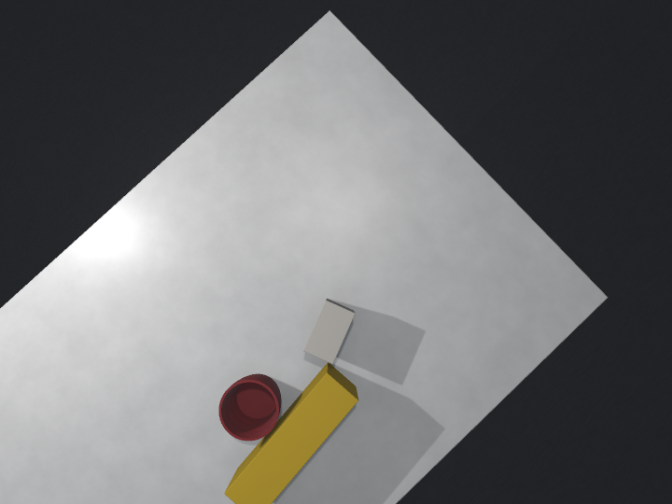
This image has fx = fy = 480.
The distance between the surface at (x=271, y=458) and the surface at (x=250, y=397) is 121 millimeters.
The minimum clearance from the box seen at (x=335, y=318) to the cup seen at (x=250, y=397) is 71 millimeters.
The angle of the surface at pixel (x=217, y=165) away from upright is 90°.
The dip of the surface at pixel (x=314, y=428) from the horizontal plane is 0°.
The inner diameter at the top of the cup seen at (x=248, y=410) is 80 millimeters.
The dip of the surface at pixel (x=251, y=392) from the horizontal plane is 0°.
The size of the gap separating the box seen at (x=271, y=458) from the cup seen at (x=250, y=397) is 6 millimeters.
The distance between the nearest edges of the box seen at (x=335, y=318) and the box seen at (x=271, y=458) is 12 millimeters.
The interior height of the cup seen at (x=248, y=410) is 79 millimeters.
